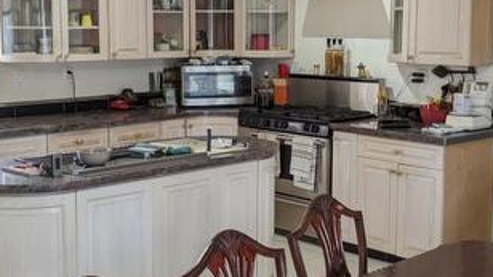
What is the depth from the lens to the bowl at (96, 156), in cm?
317.6
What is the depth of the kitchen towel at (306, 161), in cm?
493.9
